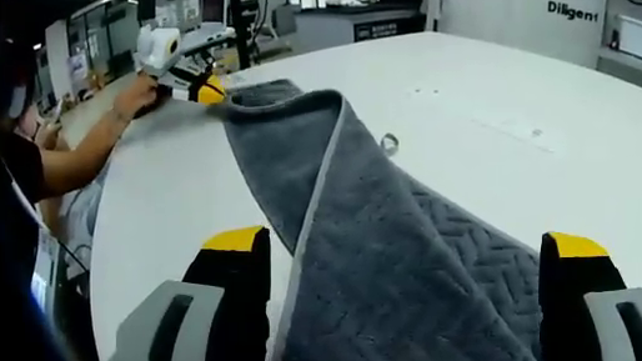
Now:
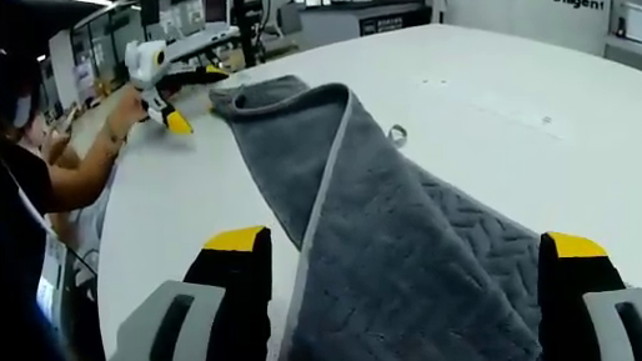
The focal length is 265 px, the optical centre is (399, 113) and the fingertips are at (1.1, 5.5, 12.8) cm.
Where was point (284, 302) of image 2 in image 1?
[279, 305]
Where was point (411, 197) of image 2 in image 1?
[401, 206]
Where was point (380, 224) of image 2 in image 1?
[370, 231]
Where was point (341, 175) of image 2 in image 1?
[334, 182]
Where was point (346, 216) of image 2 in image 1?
[338, 223]
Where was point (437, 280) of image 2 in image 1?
[426, 287]
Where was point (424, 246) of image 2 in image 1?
[413, 254]
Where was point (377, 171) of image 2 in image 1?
[369, 179]
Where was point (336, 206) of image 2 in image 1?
[328, 213]
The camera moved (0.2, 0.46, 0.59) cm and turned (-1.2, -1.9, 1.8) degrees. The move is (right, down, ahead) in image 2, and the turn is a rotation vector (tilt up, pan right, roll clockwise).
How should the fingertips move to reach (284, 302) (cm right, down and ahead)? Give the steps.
Same point in image 1: (279, 305)
Lens distortion: too large to triangulate
Depth ≈ 13.5 cm
Right of the camera ≈ -8.0 cm
Down from the camera ≈ 13.0 cm
Offset = (right, down, depth) - fingertips = (-8.0, 13.0, 13.5) - (1.1, 5.5, 12.8) = (-9.1, 7.5, 0.7) cm
Between the fingers? no
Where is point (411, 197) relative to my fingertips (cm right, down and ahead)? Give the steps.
Same point in image 1: (401, 206)
Lens distortion: small
Without the rotation = (401, 206) rotated by (1.2, 1.9, -1.8) degrees = (413, 200)
Shift in y = 200 - 197 = 3 px, too small to triangulate
Depth ≈ 20.4 cm
Right of the camera ≈ 1.0 cm
Down from the camera ≈ 6.7 cm
Offset = (right, down, depth) - fingertips = (1.0, 6.7, 20.4) - (1.1, 5.5, 12.8) = (-0.1, 1.2, 7.6) cm
Between the fingers? no
